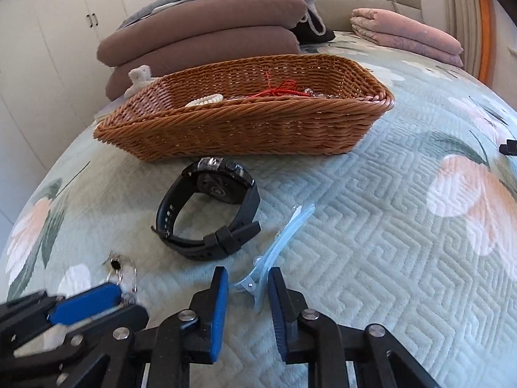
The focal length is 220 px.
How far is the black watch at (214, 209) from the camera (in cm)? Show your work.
Real size ≈ 6.5 cm
Edge pixels: (181, 254), (244, 169)
Apparent size = √((244 - 181)² + (254 - 169)²) = 106 px
Distance from the camera = focal length × real size / apparent size = 220 × 6.5 / 106 = 13.5 cm
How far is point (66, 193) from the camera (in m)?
0.248
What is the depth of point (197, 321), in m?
0.076
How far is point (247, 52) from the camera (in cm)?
46.1
